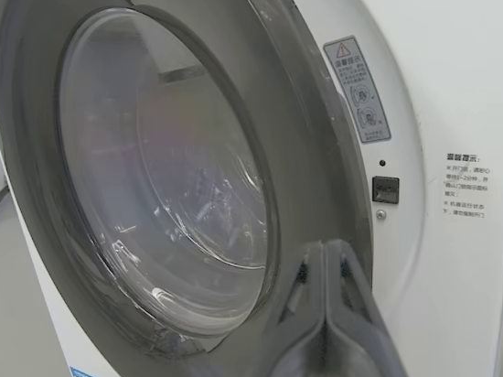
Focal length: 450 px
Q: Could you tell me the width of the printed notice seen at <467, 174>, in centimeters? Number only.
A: 3.0
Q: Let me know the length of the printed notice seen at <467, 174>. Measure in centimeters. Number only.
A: 4.6
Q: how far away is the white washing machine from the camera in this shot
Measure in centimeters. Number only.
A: 24.8
